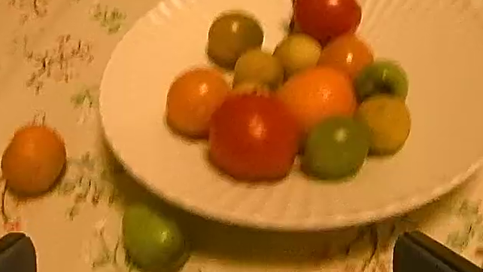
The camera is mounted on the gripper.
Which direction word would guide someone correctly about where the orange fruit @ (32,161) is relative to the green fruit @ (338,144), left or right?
left
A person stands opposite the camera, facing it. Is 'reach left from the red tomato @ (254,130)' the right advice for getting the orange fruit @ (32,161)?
no
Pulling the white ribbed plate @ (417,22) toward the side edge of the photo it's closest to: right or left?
right
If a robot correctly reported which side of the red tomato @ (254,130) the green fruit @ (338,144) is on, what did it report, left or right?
right
